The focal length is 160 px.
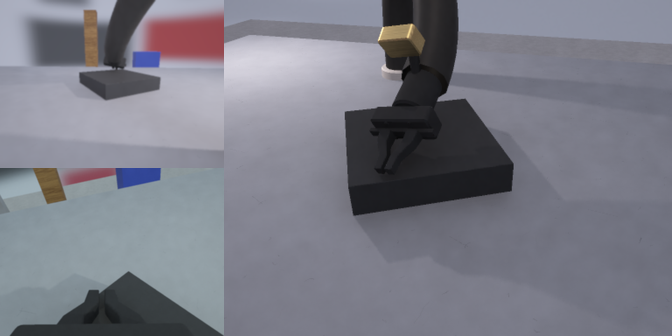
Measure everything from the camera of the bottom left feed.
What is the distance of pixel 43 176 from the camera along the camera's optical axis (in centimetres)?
144.6

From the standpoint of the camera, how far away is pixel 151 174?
1.587 metres

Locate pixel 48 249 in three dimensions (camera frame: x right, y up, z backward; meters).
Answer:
(-0.125, 0.005, -0.306)

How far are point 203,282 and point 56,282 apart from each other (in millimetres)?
200

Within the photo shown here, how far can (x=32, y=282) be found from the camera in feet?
0.791

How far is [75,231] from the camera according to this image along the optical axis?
346mm

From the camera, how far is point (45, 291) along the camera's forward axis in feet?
0.730

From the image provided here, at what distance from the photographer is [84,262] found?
0.261 m

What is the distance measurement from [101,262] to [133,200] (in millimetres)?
246

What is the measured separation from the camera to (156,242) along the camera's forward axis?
27.8cm

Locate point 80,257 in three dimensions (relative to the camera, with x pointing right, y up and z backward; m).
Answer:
(-0.056, -0.010, -0.272)

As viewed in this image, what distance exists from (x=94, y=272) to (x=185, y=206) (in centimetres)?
26.7

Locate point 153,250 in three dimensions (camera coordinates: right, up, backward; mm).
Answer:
(68, 3, -263)

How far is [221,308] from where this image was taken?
17.4 cm

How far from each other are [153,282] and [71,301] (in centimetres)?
11.1

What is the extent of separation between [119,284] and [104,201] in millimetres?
351

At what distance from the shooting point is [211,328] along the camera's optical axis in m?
0.119
